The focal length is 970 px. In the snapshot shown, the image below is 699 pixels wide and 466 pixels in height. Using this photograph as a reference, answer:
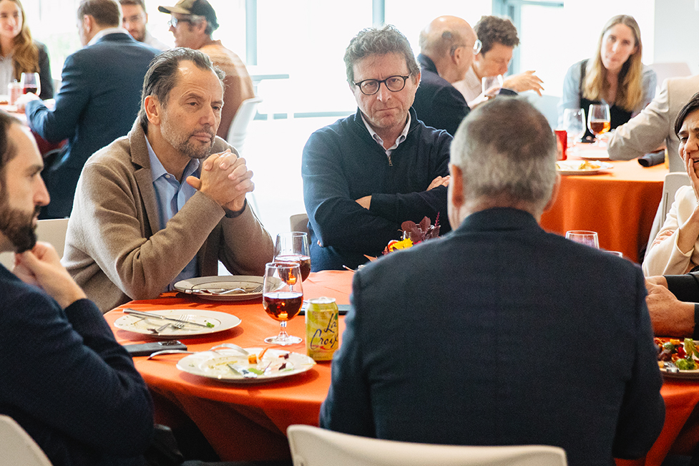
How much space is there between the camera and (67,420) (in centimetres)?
159

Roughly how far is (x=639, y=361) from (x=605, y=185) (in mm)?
3075

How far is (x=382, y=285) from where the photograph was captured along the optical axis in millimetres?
1496

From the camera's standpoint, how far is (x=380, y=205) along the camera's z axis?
322 centimetres

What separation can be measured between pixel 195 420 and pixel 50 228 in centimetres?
139

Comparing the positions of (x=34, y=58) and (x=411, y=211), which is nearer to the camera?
(x=411, y=211)

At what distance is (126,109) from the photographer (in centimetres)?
513

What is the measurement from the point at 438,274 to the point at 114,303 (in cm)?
157

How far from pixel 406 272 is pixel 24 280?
2.59ft

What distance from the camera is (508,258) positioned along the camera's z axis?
1.46 meters

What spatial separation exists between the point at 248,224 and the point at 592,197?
6.95 ft

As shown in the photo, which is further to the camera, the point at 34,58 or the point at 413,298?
the point at 34,58

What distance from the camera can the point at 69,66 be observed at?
5.03 meters

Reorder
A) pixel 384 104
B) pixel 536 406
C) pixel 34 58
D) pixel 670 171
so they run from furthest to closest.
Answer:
pixel 34 58 > pixel 670 171 > pixel 384 104 > pixel 536 406

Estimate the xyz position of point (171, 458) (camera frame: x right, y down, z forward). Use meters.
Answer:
(-0.35, 0.44, 1.91)

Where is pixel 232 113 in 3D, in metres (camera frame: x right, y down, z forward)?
(-0.68, -0.70, 5.68)

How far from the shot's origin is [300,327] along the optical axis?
94.3 inches

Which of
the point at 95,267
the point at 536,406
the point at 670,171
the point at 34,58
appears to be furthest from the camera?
the point at 34,58

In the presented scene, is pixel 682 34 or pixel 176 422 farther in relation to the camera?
pixel 682 34

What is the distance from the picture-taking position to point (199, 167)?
3007mm

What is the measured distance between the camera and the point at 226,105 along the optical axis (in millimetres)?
5647

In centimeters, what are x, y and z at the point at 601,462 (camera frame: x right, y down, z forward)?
(39, 36, 150)

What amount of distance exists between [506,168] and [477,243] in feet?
0.44
